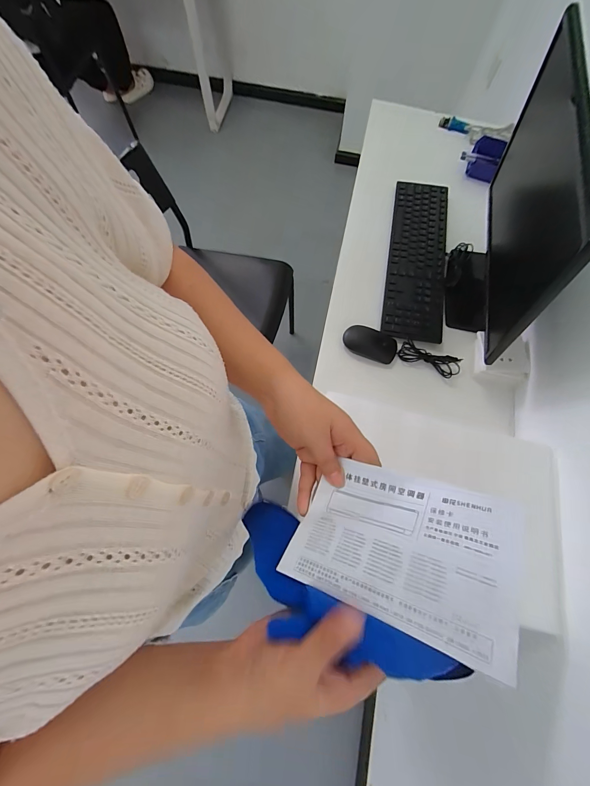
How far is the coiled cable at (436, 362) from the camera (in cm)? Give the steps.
Opposite edges: (398, 349), (460, 371)
Real size ≈ 13.1 cm
Size in pixels = sqrt((460 - 398)^2 + (371 - 349)^2) = 66 px
Focal length ≈ 320 px
Depth = focal length * real size / size in pixels = 320 * 13.1 / 66 = 63.5 cm
